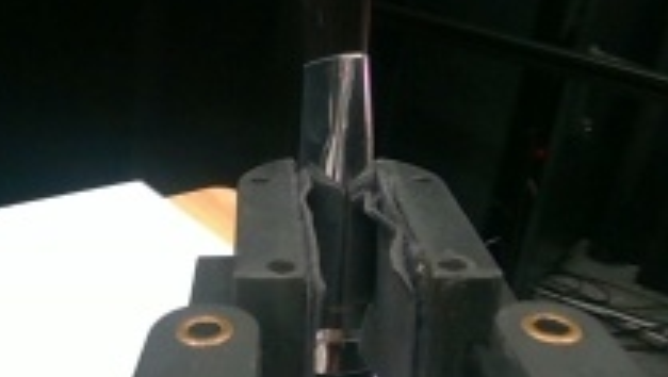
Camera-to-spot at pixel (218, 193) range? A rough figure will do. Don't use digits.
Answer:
six hundred seventy-nine millimetres
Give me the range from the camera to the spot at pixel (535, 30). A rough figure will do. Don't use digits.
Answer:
one thousand four hundred eighty-nine millimetres
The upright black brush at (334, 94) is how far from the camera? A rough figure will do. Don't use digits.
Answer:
one hundred thirteen millimetres
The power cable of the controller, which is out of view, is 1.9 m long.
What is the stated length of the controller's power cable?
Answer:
1.9 m
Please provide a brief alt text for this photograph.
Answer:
Dark gripper jaws with a shiny upright object
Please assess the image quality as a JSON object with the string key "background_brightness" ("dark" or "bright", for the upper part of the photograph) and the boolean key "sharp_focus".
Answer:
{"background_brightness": "dark", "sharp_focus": false}
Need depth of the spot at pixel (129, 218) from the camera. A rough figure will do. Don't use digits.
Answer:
five hundred sixty-three millimetres
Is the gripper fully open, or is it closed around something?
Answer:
Closed around an object
